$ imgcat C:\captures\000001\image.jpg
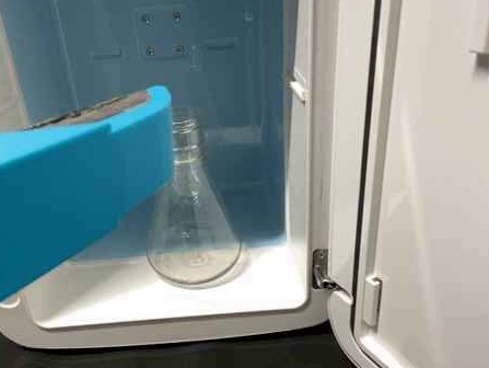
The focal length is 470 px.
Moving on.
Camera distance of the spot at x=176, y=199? 37.0 centimetres
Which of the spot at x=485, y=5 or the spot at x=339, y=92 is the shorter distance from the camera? the spot at x=485, y=5
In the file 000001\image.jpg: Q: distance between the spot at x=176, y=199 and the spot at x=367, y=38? 18.9 centimetres
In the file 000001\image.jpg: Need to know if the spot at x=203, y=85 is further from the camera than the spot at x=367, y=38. yes
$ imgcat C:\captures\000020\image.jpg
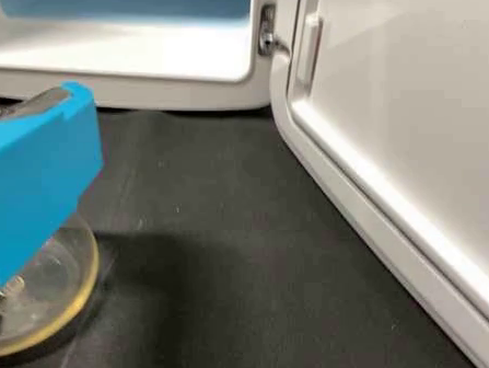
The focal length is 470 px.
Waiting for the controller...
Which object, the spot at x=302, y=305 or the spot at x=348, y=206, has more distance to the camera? the spot at x=348, y=206
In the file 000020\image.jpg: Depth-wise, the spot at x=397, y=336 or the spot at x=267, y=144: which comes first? the spot at x=397, y=336
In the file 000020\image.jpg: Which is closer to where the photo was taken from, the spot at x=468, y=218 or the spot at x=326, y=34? the spot at x=468, y=218
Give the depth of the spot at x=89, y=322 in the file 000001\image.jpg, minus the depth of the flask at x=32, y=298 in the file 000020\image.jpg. 16.5 centimetres
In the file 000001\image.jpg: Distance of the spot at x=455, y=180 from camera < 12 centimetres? no
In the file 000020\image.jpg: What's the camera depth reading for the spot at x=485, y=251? 17.0 centimetres
